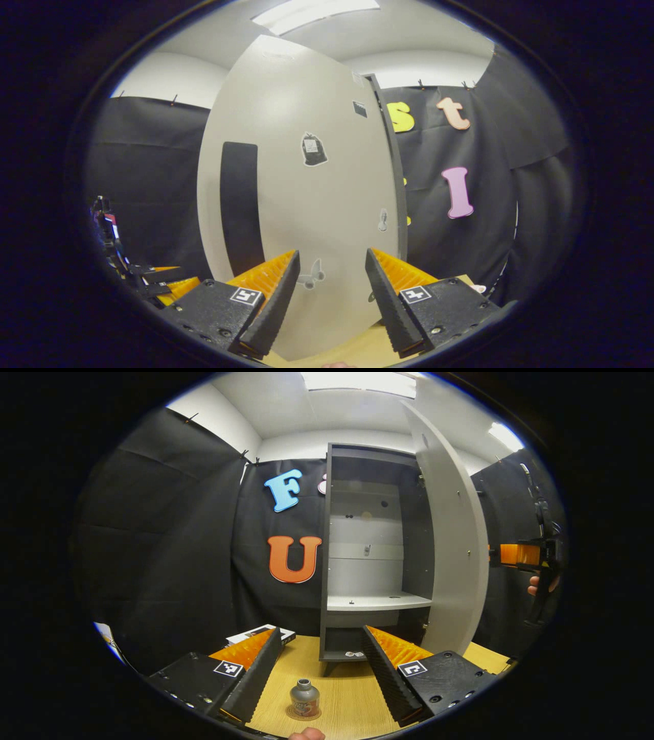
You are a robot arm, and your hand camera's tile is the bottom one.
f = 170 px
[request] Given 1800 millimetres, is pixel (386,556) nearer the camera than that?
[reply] yep
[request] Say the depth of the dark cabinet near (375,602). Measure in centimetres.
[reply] 47.6 centimetres
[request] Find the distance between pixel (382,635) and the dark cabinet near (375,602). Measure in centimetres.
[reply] 38.4 centimetres
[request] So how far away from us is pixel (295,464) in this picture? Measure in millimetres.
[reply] 1087 millimetres
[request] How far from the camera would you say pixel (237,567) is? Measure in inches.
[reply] 35.1 inches
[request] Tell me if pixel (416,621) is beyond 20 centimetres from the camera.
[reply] yep
